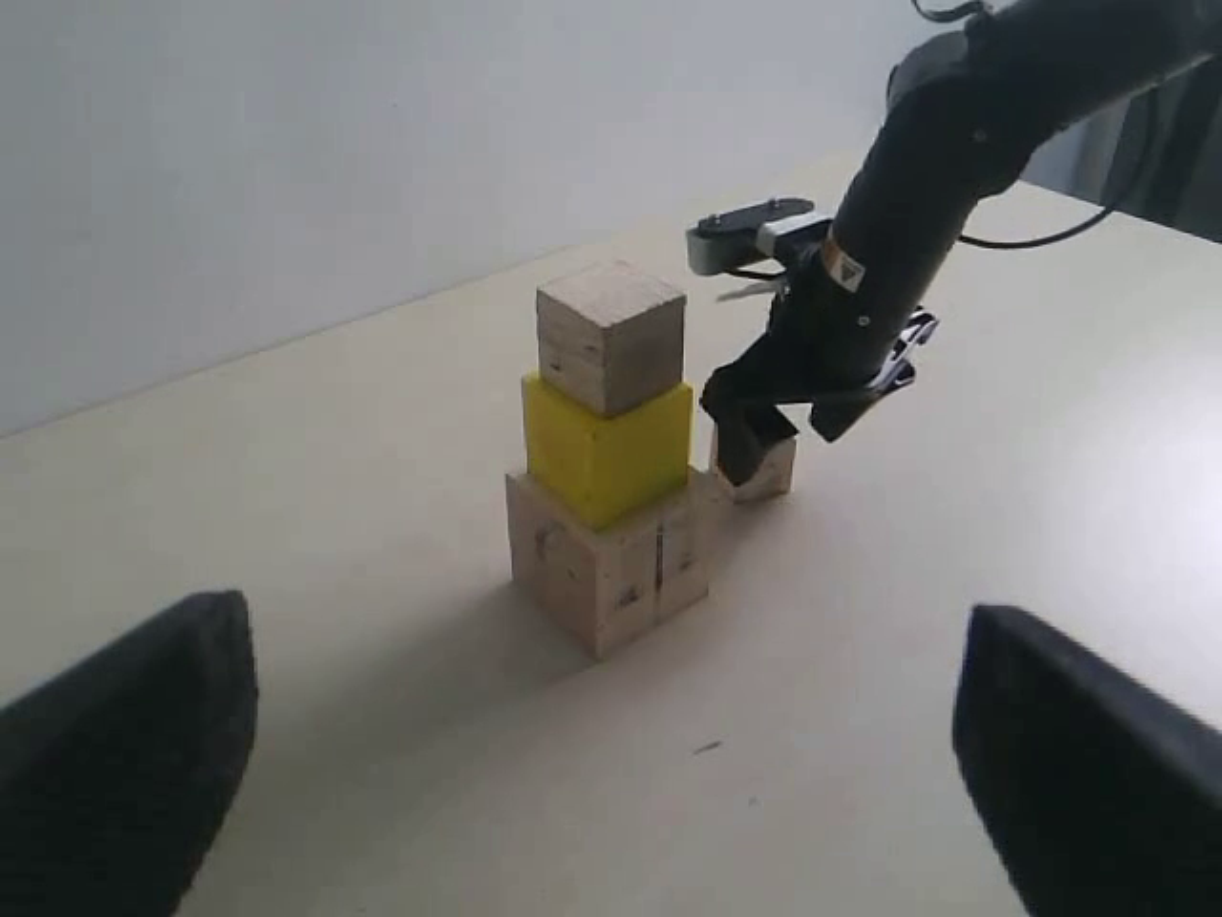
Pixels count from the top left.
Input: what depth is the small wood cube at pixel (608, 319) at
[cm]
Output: 40.4 cm
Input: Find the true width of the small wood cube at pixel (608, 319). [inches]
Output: 2.6 in
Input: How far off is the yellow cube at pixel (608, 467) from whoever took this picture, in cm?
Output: 43.4 cm
